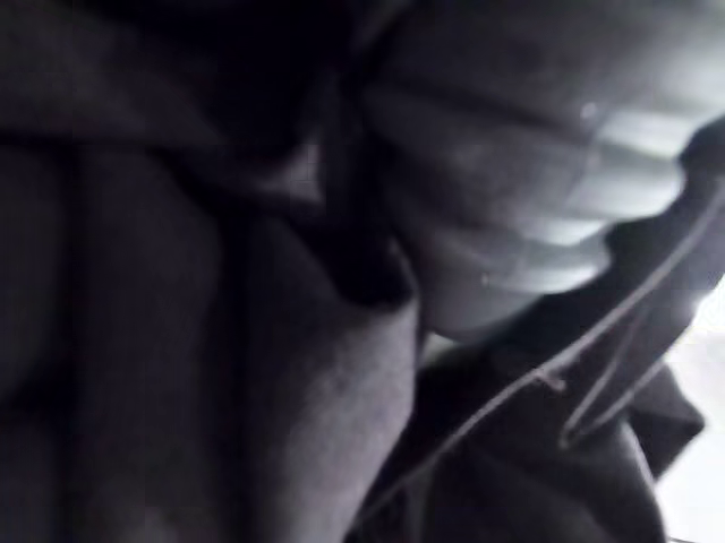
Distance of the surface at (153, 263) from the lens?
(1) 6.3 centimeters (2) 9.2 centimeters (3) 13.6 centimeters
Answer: (1) 6.3 centimeters
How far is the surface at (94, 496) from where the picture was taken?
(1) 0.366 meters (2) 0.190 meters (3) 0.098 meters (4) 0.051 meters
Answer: (4) 0.051 meters
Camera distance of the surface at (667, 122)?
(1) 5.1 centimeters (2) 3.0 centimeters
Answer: (1) 5.1 centimeters
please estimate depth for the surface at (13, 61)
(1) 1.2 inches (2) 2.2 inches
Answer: (2) 2.2 inches
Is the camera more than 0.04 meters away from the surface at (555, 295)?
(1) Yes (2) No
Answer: (1) Yes
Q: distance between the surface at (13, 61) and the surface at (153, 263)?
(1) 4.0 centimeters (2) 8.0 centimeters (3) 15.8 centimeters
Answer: (1) 4.0 centimeters
